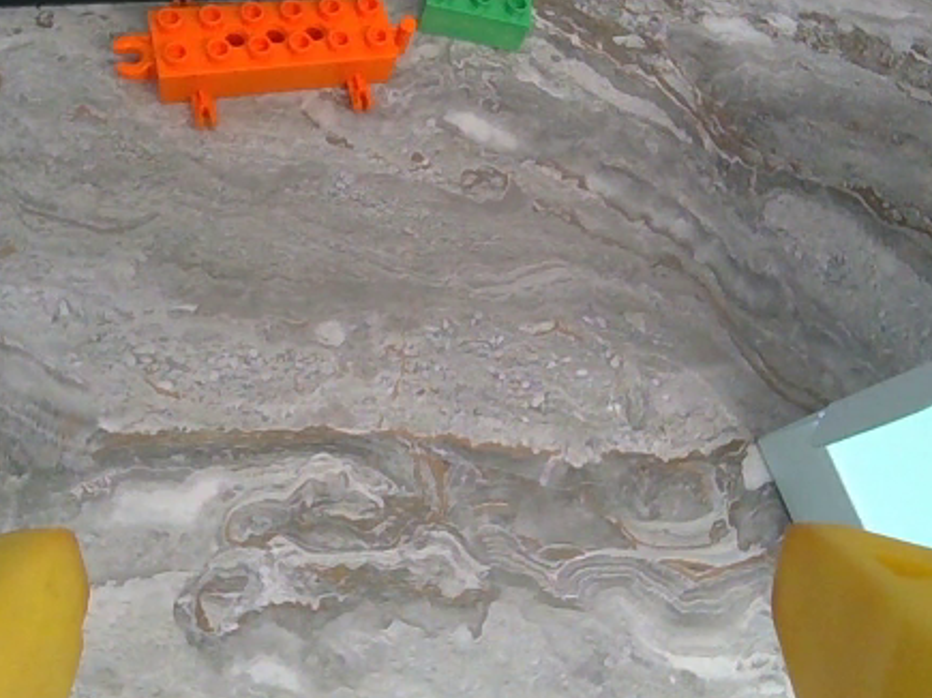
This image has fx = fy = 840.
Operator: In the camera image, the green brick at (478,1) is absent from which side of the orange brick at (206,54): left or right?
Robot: left
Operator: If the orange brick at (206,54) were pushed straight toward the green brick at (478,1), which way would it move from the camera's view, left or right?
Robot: right
